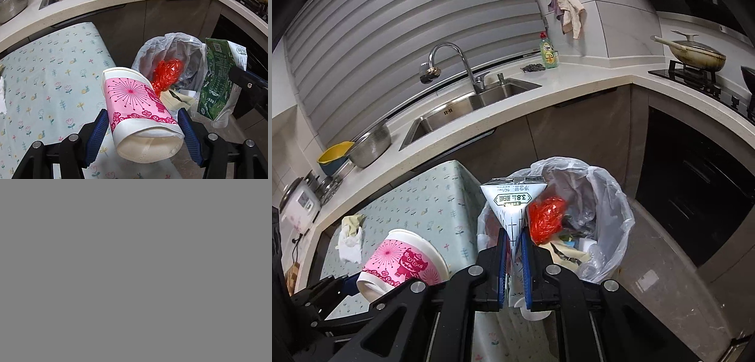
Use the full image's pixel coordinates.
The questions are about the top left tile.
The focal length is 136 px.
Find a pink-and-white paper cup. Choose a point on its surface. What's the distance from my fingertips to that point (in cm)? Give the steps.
Where the fingertips would meet: at (142, 110), depth ≈ 13.1 cm
Pink-and-white paper cup: at (137, 107), depth ≈ 9.7 cm
Forward = object depth - fingertip depth = 9.7 - 13.1 = -3.4 cm
Right of the fingertips ≈ -0.3 cm
Down from the fingertips ≈ -1.0 cm
Distance = √(forward² + right² + down²) = √((-3.4)² + (-0.3)² + (-1.0)²) = 3.6 cm
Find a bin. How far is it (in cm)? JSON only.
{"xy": [163, 45], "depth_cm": 36.3}
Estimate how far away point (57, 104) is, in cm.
23.6
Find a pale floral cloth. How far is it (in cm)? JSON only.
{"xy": [42, 74], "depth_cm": 27.8}
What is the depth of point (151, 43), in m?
0.35
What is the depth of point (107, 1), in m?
0.43
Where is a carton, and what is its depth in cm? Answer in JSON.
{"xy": [217, 81], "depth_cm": 16.4}
